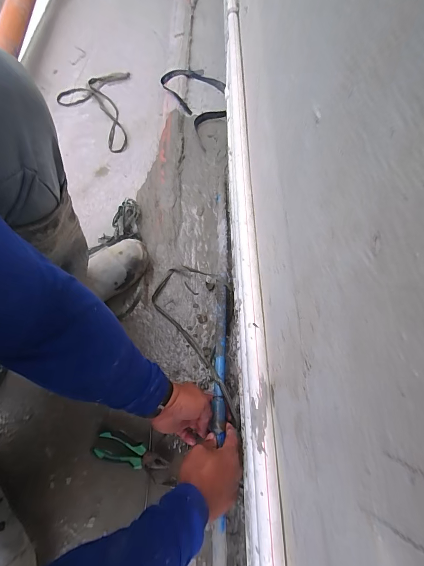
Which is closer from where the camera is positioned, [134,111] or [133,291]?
[133,291]

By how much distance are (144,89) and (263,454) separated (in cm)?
113.3

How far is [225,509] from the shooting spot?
43.1 cm

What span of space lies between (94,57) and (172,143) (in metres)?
0.54

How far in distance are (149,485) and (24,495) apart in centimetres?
23.4

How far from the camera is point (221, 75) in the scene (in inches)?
40.60

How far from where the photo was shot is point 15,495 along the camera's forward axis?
545mm

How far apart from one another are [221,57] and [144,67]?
0.28m

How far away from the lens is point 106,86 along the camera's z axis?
997 millimetres

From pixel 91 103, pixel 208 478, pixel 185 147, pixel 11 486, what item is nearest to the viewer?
pixel 208 478

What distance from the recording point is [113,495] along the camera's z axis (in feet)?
1.75

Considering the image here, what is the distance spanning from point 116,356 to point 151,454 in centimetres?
29.5

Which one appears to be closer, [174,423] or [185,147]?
[174,423]

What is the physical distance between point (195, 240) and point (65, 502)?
597 millimetres

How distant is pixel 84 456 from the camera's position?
557 mm

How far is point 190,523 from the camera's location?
35.2 cm

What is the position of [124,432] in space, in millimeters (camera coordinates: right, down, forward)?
(-172, 293, 571)

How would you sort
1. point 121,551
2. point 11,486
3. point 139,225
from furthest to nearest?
1. point 139,225
2. point 11,486
3. point 121,551

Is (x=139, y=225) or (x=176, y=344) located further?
(x=139, y=225)

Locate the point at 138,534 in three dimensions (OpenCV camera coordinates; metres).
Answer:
(-0.081, 0.274, 0.319)

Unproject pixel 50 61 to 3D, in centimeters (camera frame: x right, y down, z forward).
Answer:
(-59.8, -81.7, 108.2)

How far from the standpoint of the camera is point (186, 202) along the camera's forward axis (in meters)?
0.81

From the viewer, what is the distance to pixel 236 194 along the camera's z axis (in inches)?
20.06
